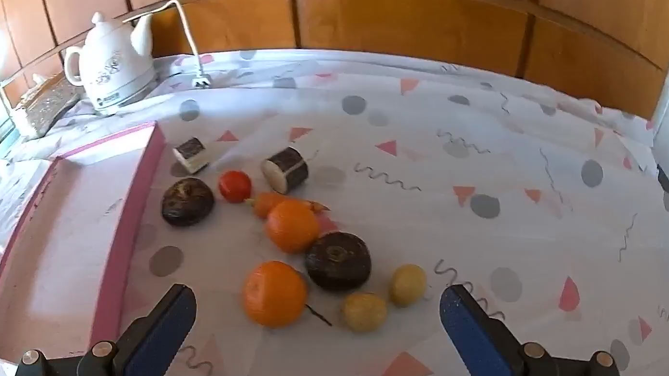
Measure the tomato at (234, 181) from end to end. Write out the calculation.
Actual size: about 2.8 cm
Edges: (234, 170), (234, 202)
Size in the image = 202 - 170 = 32 px
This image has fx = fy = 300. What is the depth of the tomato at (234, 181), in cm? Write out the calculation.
Depth = focal length * actual size / size in the image = 300 * 2.8 / 32 = 26.2 cm
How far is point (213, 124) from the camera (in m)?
0.353
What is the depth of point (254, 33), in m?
0.461
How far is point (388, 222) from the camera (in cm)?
23.7
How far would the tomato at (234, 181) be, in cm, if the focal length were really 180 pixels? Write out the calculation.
Depth = focal length * actual size / size in the image = 180 * 2.8 / 32 = 15.7 cm
